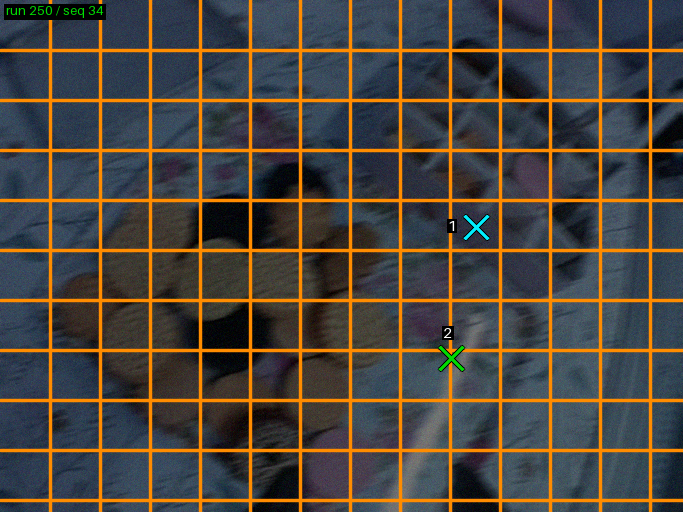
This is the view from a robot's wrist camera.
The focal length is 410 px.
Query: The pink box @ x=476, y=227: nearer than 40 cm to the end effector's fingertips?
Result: yes
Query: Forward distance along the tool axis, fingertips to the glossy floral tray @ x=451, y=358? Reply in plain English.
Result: Approximately 16.4 cm.
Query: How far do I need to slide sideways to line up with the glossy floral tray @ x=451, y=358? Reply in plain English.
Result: Close to 5.2 cm right.
